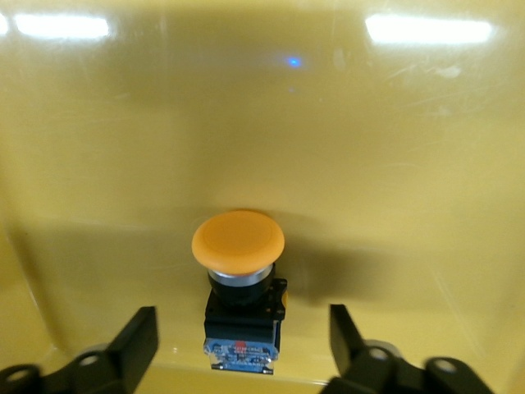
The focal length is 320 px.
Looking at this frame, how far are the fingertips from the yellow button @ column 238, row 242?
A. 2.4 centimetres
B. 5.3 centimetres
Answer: B. 5.3 centimetres
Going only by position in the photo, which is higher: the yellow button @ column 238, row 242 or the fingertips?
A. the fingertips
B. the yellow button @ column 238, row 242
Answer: B. the yellow button @ column 238, row 242
